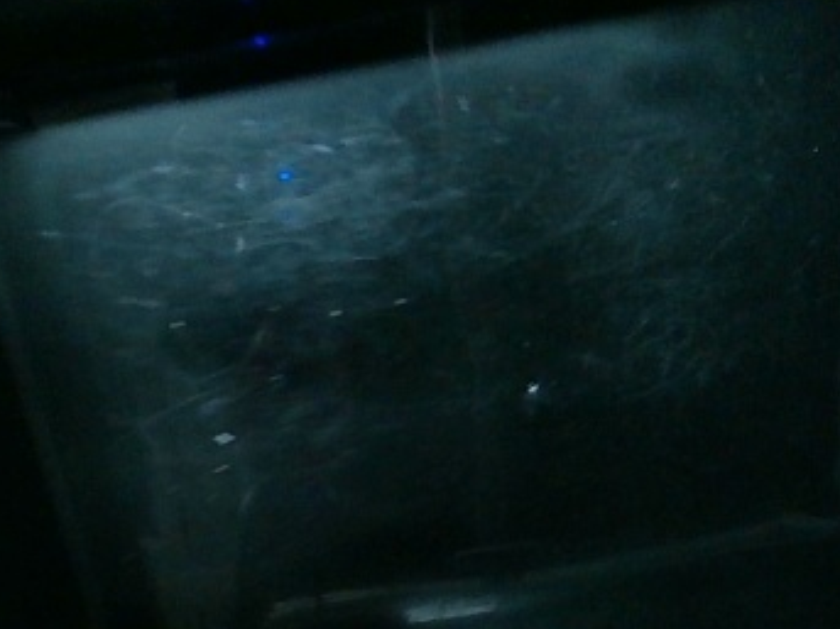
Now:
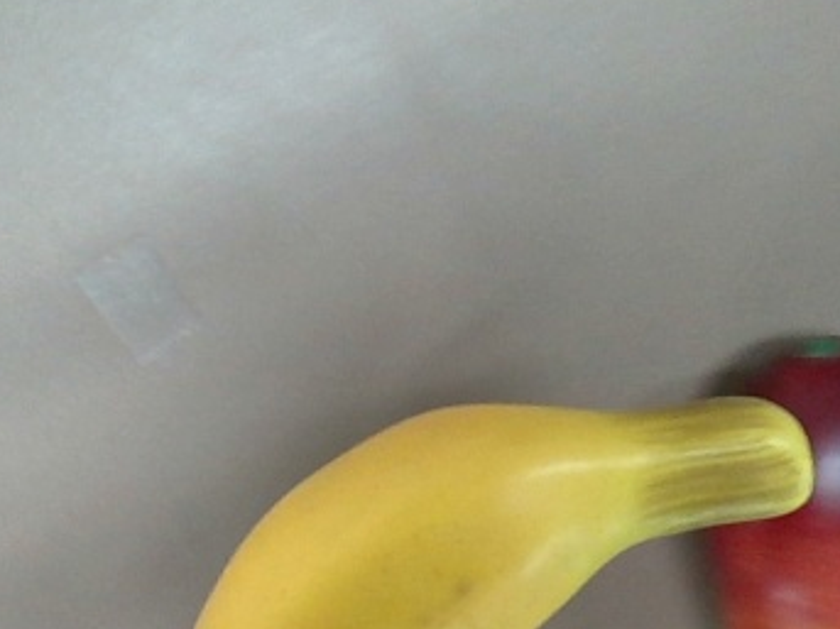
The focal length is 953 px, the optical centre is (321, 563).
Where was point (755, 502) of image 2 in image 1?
out of view
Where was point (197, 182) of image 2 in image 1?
out of view
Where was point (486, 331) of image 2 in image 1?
out of view
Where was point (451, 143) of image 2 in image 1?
out of view
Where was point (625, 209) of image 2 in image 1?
out of view
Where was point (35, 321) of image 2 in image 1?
out of view
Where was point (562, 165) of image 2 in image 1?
out of view
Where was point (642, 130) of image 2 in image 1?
out of view
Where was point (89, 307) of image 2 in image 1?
out of view
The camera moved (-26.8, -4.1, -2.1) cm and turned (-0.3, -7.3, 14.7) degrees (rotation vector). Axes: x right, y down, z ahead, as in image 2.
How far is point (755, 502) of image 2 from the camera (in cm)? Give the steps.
Match in image 1: out of view, so can't triangulate
Estimated depth ≈ 15.4 cm
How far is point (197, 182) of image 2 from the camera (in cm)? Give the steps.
Match in image 1: out of view, so can't triangulate
Estimated depth ≈ 25.9 cm
